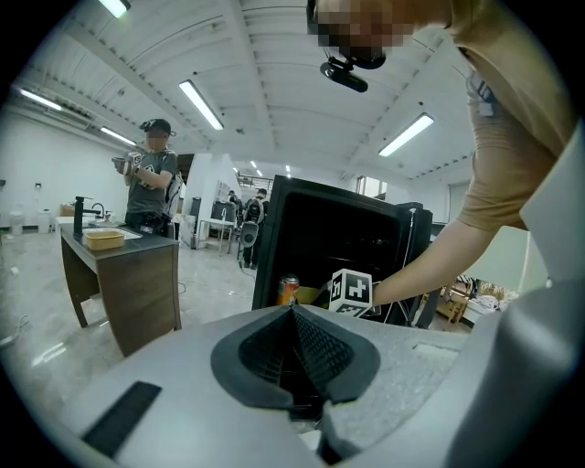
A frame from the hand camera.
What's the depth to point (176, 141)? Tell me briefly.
The distance between the lens and point (176, 141) is 2.86m.
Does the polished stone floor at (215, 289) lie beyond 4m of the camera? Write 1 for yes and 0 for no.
0
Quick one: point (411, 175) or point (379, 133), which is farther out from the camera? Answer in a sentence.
Depth comparison of point (379, 133) and point (411, 175): the farther is point (411, 175).
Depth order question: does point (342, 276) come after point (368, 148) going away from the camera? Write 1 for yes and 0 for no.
0
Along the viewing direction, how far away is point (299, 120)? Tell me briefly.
Point (299, 120) has a depth from the camera of 2.13m.
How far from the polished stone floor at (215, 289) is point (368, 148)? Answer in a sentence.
The estimated distance from the polished stone floor at (215, 289) to point (368, 148) is 3.60m.
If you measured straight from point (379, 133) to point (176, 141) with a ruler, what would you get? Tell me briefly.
The distance separating point (379, 133) and point (176, 141) is roughly 5.08m.
